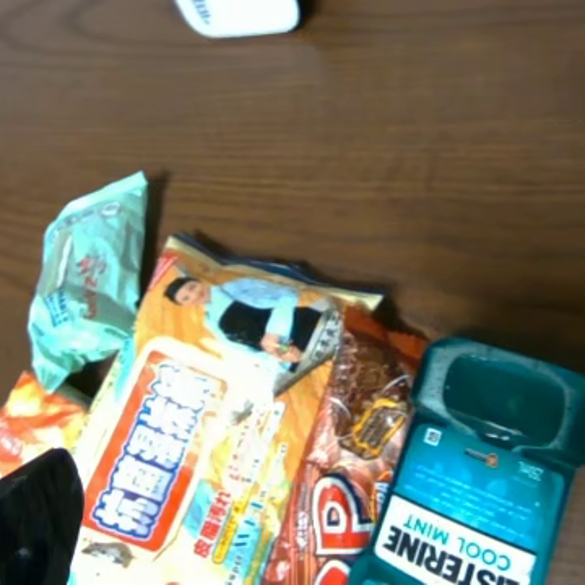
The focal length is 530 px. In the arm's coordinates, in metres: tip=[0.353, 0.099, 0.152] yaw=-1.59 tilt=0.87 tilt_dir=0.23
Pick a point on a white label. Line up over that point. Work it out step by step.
White label: pixel (439, 551)
Where the gripper would land: (424, 502)
Error right in the picture: about 0.004 m
Error up in the picture: about -0.017 m
Picture right, in the arm's axes = (cos(yaw), sin(yaw)) = (cos(-1.59), sin(-1.59)) = (-0.019, -1.000)
Picture up, in the arm's axes = (-sin(yaw), cos(yaw)) = (1.000, -0.019)
Move = error right * picture right + error up * picture up = 0.004 * (-0.019, -1.000) + (-0.017) * (1.000, -0.019) = (-0.017, -0.004) m
Target = tip + move = (0.353, 0.099) + (-0.017, -0.004) = (0.336, 0.095) m
Length of the move = sqrt((-0.017)^2 + (-0.004)^2) = 0.017 m
Lined up before moving (within 0.02 m)? 0.017 < 0.02, so yes
